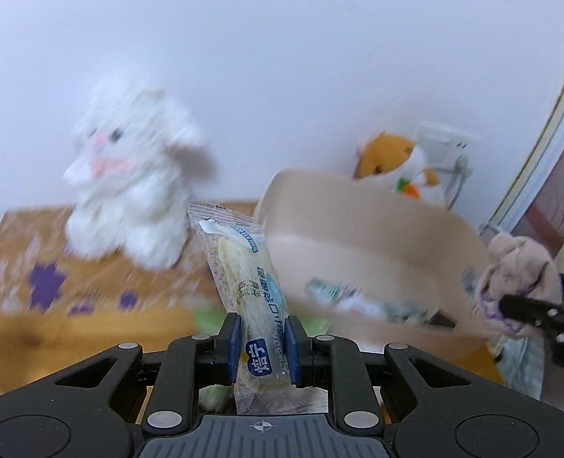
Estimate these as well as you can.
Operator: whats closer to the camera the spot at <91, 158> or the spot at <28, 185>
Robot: The spot at <91, 158>.
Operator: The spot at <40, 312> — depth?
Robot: Approx. 0.319 metres.
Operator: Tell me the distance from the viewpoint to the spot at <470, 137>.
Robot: Approx. 0.557 metres.
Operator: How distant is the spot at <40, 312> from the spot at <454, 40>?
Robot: Approx. 0.697 metres.
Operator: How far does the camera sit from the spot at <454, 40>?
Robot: Approx. 0.410 metres.
